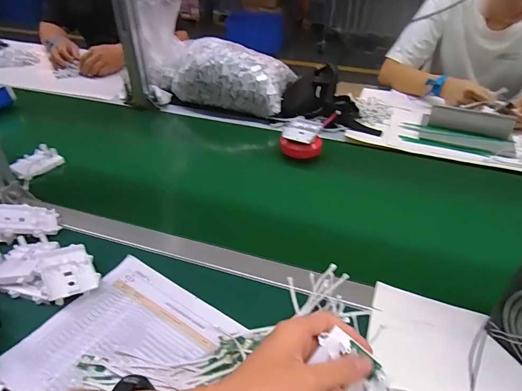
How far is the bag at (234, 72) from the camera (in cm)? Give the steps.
Endpoints: (185, 50), (296, 79)
Physical span ≈ 30.3 cm
Span in pixels = √((296 − 185)² + (79 − 50)²) = 115 px
Focal length ≈ 370 px
Distance from the camera = focal length × physical span / span in pixels = 370 × 30.3 / 115 = 97.5 cm
